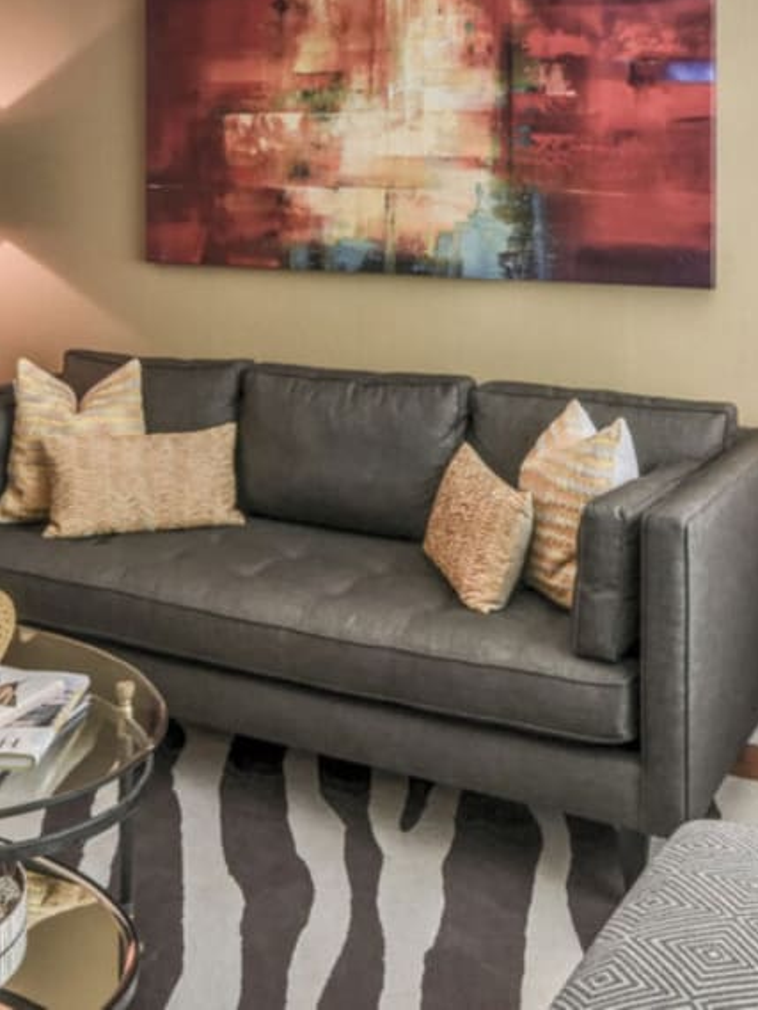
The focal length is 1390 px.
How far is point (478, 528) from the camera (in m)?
3.02
